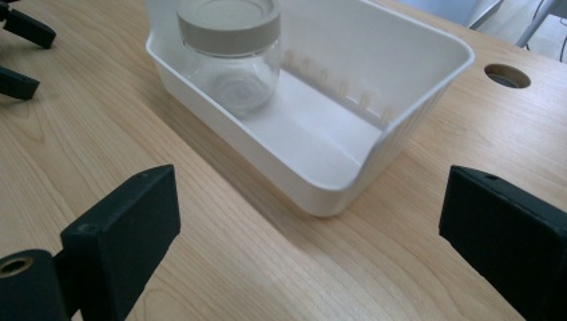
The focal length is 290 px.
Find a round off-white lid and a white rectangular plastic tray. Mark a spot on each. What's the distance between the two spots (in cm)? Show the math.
Round off-white lid: at (229, 27), depth: about 19.8 cm
White rectangular plastic tray: at (372, 64), depth: about 25.3 cm
Gap in the image plane: about 11.5 cm
Depth gap = 25.3 - 19.8 = 5.5 cm
Straight-line distance = sqrt(gap in the image plane^2 + depth gap^2) = sqrt(11.5^2 + 5.5^2) = 12.7 cm
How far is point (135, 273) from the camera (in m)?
0.069
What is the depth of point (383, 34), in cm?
23.5
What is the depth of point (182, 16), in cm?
20.5
